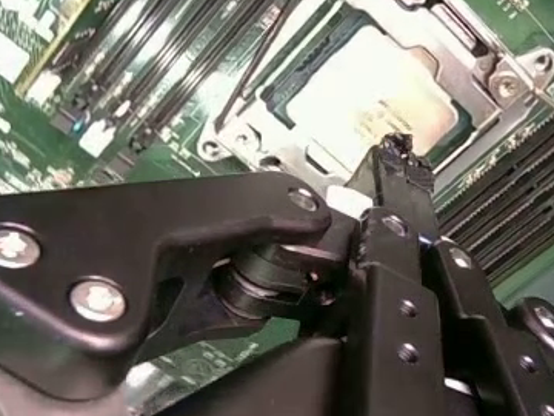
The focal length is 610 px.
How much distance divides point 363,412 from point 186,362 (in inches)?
7.85

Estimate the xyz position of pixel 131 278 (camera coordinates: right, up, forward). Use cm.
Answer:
(-1.8, -0.9, 7.8)

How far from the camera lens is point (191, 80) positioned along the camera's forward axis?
19.5 centimetres

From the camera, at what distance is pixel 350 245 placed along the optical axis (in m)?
0.120

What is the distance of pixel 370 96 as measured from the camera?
0.184 metres

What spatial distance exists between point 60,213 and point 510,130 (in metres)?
0.152

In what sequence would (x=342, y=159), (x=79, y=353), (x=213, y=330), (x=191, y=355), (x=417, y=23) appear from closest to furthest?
(x=79, y=353) → (x=213, y=330) → (x=417, y=23) → (x=342, y=159) → (x=191, y=355)

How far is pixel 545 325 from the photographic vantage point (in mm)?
110

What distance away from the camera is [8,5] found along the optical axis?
0.193 metres

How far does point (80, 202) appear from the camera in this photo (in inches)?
3.41

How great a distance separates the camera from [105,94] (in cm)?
19.6

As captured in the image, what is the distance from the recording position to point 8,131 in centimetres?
21.4

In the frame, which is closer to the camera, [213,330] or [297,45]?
[213,330]

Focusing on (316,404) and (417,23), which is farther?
(417,23)

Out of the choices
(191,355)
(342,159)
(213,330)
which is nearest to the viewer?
(213,330)

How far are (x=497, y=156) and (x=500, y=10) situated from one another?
0.048 m

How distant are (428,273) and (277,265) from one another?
1.22 inches

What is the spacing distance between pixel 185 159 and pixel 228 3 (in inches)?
2.17

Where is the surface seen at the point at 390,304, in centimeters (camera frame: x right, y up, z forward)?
(1.7, -1.5, 9.1)

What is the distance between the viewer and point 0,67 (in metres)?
0.203

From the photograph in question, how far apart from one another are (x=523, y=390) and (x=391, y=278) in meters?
0.027

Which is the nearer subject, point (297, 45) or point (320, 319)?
point (320, 319)

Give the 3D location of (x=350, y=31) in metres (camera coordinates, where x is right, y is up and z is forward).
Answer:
(0.022, 0.052, 0.179)
